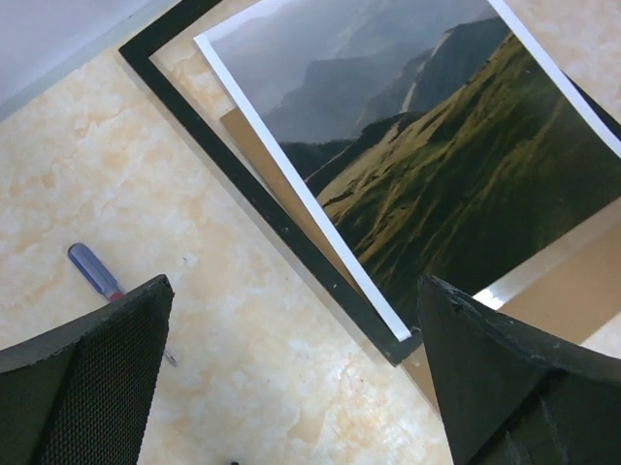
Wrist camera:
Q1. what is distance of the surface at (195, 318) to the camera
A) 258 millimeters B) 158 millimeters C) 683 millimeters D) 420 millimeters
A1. D)

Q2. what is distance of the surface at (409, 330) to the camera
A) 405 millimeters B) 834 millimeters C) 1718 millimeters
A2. A)

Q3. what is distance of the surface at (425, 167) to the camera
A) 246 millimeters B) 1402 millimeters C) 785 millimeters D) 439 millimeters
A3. D)

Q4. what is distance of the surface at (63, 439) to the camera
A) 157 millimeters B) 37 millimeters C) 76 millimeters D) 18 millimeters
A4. C)

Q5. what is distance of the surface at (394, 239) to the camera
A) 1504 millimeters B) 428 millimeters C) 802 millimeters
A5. B)

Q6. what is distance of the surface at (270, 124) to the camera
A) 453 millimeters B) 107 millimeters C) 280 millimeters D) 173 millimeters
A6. A)

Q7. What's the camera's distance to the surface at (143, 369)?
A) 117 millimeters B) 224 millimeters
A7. A)

